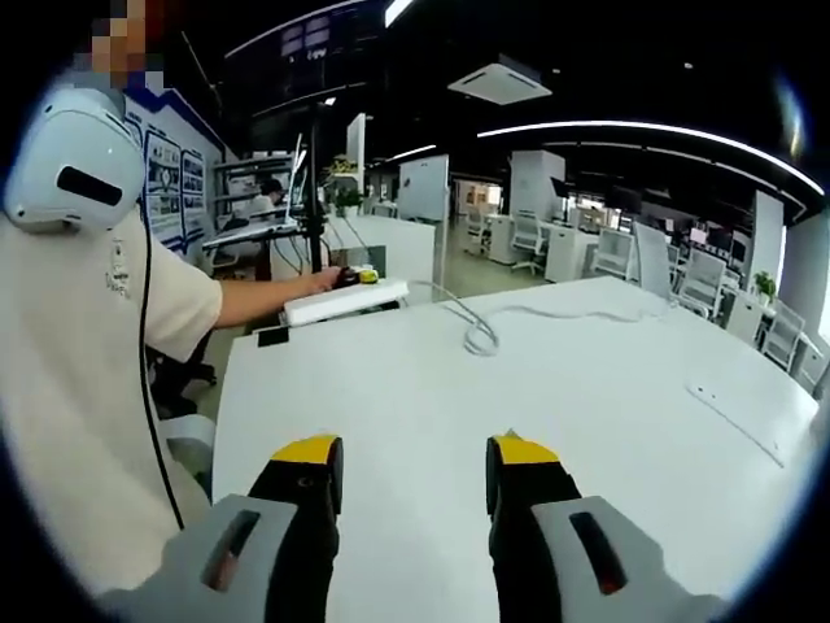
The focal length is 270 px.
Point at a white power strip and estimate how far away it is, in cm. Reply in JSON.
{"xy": [358, 297], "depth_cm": 45.7}
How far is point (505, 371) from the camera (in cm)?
32.3
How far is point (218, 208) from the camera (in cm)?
359.1
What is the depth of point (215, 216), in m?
3.451
